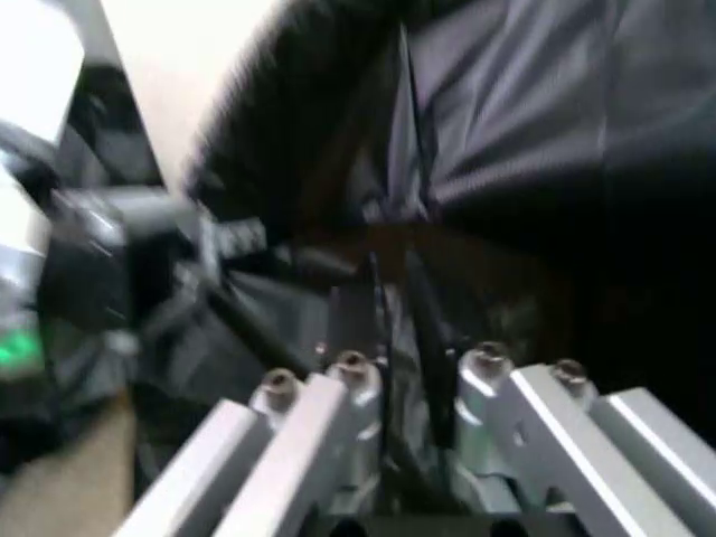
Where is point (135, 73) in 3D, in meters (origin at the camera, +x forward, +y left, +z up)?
(0.602, 0.366, 0.249)

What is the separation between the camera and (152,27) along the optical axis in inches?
21.54

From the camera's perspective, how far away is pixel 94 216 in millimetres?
131

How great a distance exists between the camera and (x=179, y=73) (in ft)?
1.86

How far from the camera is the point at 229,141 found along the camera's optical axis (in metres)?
0.18

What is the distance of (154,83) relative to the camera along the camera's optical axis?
596mm

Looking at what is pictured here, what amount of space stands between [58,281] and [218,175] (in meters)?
0.07

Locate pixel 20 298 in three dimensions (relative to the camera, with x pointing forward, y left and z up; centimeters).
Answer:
(12.6, 11.7, -0.7)

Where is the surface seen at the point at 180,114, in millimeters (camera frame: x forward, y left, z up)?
(606, 292, 197)

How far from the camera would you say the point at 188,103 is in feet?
1.93

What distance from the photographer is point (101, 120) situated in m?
0.63

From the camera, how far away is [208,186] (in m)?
0.18

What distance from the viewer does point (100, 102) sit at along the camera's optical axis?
63.8 centimetres
